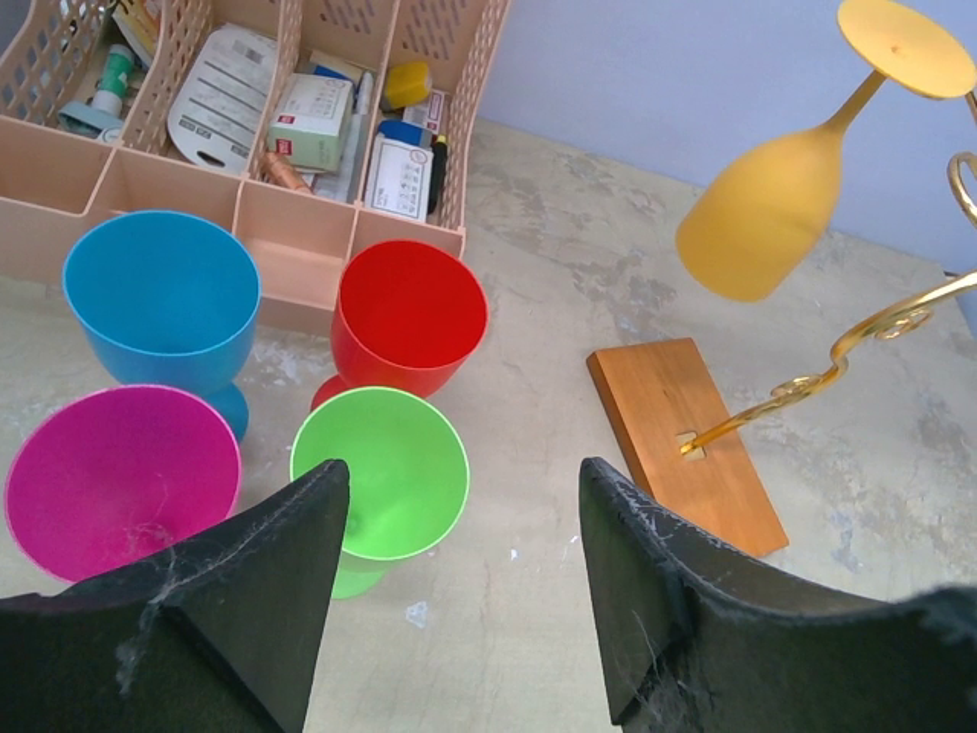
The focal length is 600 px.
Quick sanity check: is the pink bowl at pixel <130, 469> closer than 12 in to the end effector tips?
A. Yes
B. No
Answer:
A. Yes
